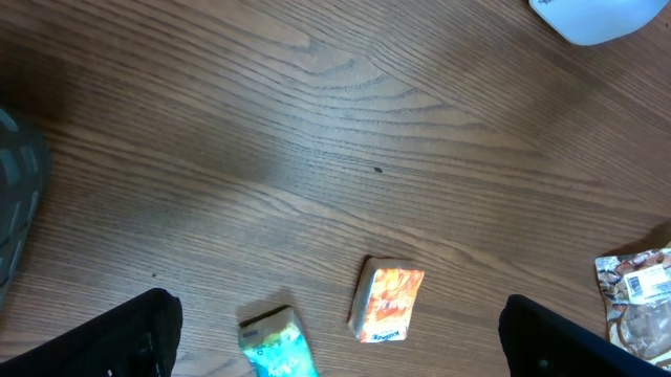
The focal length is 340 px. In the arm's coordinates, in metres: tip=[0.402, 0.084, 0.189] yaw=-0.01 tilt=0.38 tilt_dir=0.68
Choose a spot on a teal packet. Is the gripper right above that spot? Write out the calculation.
Teal packet: at (274, 344)
Where the gripper would land: (265, 181)
Offset right in the picture: about -0.001 m
Offset up in the picture: about -0.131 m
Picture right, in the arm's axes = (cos(yaw), sin(yaw)) = (cos(-0.01), sin(-0.01)) = (1.000, -0.010)
Picture up, in the arm's axes = (-sin(yaw), cos(yaw)) = (0.010, 1.000)
Move = offset right * picture right + offset up * picture up = -0.001 * (1.000, -0.010) + (-0.131) * (0.010, 1.000) = (-0.002, -0.131) m
Goal = tip + move = (0.402, 0.084) + (-0.002, -0.131) = (0.400, -0.047) m
Distance to move = sqrt((-0.002)^2 + (-0.131)^2) = 0.131 m
Lined up (within 0.02 m)? 0.131 >= 0.02, so no
